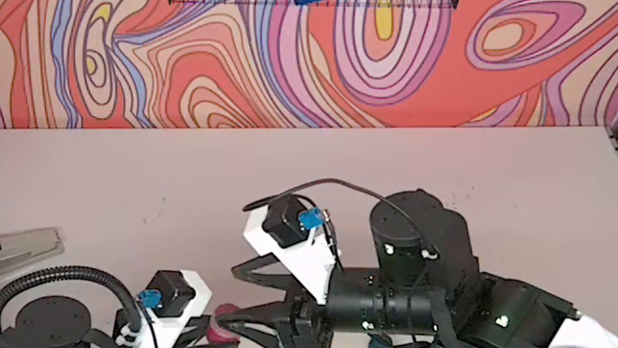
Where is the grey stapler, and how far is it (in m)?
(26, 243), 1.058 m
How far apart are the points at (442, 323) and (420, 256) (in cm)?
6.0
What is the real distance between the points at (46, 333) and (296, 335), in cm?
19.9
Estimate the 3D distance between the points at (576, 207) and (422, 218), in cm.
71.6
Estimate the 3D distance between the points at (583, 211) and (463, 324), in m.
0.685
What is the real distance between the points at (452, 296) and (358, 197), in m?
0.114
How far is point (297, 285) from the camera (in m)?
0.579
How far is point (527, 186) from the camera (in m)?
1.155
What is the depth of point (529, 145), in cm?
124.5
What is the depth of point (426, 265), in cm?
51.5
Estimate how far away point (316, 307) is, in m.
0.586
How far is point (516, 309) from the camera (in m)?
0.532
